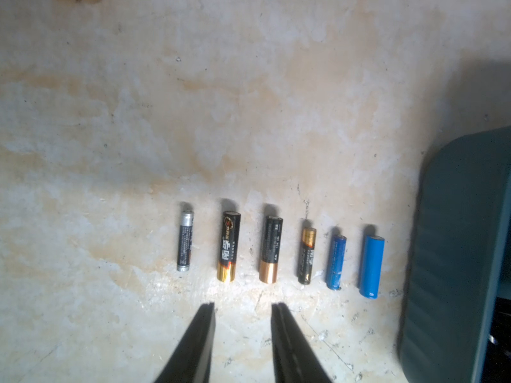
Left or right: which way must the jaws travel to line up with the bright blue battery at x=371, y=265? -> right
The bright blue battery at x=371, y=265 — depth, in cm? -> about 17.6 cm
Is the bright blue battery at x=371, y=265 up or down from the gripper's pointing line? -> down
